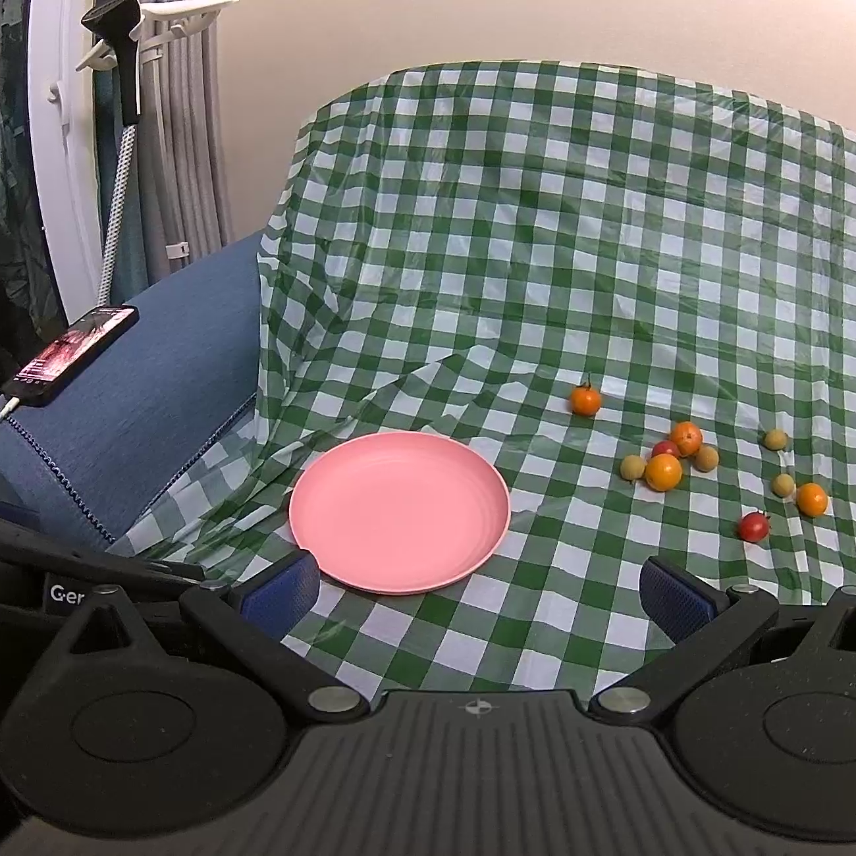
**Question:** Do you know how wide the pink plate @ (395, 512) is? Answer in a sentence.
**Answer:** In reality, the pink plate @ (395, 512) is 19.8 cm wide.

